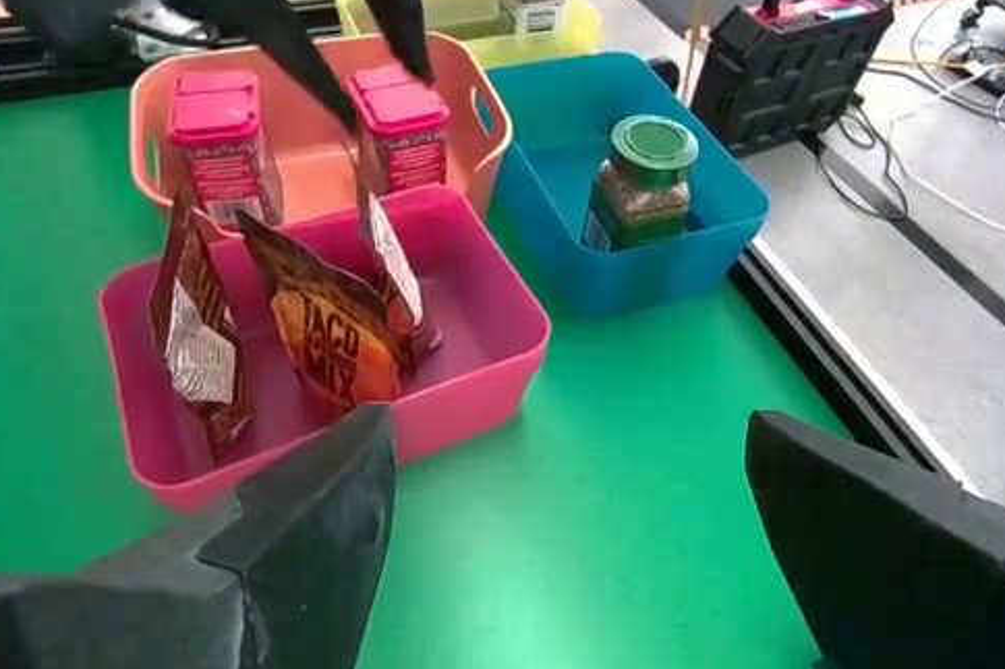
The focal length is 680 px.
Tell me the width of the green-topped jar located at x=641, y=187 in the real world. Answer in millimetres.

50 millimetres

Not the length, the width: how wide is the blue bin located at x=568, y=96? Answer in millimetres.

210 millimetres

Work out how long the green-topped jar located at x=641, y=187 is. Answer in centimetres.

7.0 centimetres

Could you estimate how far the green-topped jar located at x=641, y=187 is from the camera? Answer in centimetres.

35.0 centimetres

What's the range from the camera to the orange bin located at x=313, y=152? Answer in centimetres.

48.3 centimetres

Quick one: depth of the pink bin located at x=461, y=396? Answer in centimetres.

30.8 centimetres

